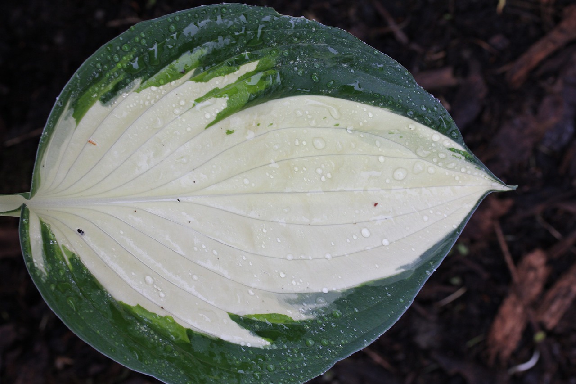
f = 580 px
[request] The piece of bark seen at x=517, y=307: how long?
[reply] around 0.048 metres
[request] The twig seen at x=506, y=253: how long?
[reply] around 0.026 metres
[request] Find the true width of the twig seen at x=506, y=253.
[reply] around 0.003 metres
